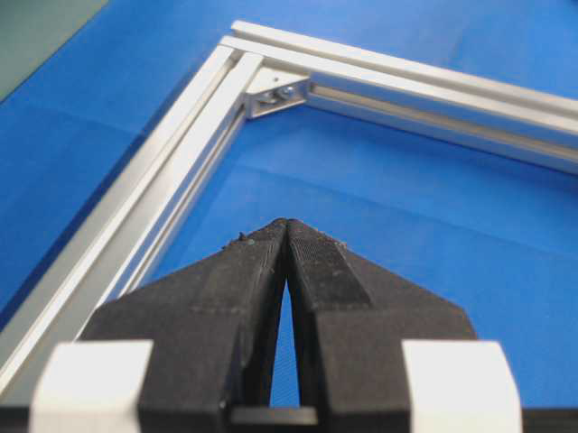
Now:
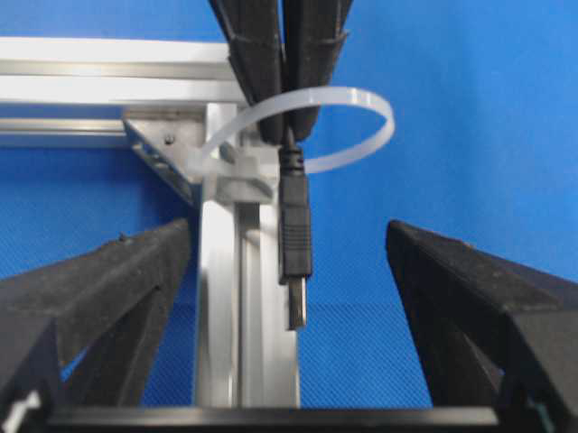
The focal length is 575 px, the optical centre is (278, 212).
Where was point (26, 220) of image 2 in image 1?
[525, 200]
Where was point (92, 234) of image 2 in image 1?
[570, 219]
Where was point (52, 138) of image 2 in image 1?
[543, 156]
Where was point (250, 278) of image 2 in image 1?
out of view
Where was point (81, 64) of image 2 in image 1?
out of view
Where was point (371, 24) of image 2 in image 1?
out of view
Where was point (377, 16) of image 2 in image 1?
out of view
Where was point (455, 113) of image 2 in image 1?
out of view
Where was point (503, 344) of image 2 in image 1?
on the gripper
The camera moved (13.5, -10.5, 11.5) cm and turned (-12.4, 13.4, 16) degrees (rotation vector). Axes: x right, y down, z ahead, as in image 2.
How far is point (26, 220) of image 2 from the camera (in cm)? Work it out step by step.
Same point in image 1: (525, 200)
Lens distortion: small
Corrected for the turn = (525, 200) rotated by (12.4, -13.4, -16) degrees = (356, 31)
Parallax in x = 356 - 26 = 330 px
Pixels from centre = 356 - 278 = 78 px
Depth = (focal length * move right - pixels from centre * move ahead) / parallax = (575 * 13.5 - 78 * 11.5) / 330 = (7762.5 - 897) / 330 = 6865.5 / 330 = 20.8 cm
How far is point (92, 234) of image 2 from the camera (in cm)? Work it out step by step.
Same point in image 1: (570, 219)
Lens distortion: small
Corrected for the turn = (570, 219) rotated by (12.4, -13.4, -16) degrees = (399, 39)
Parallax in x = 399 - 92 = 307 px
Pixels from centre = 399 - 278 = 121 px
Depth = (focal length * move right - pixels from centre * move ahead) / parallax = (575 * 13.5 - 121 * 11.5) / 307 = (7762.5 - 1391.5) / 307 = 6371 / 307 = 20.8 cm
